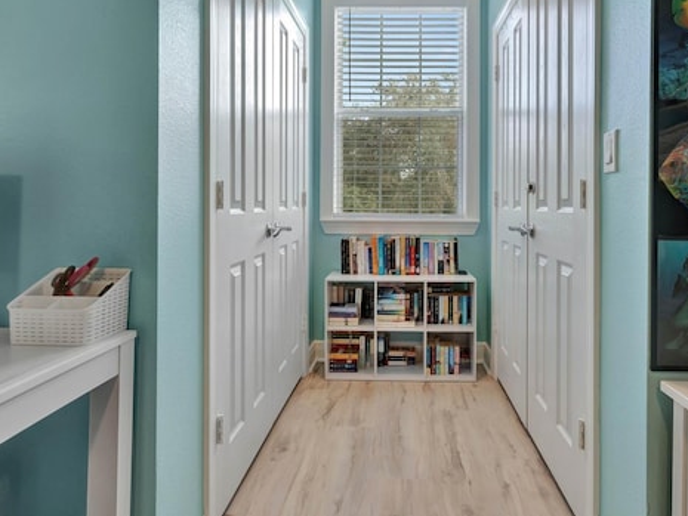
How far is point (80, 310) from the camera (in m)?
1.026
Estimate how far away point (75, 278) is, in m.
1.084
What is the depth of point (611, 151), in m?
1.340
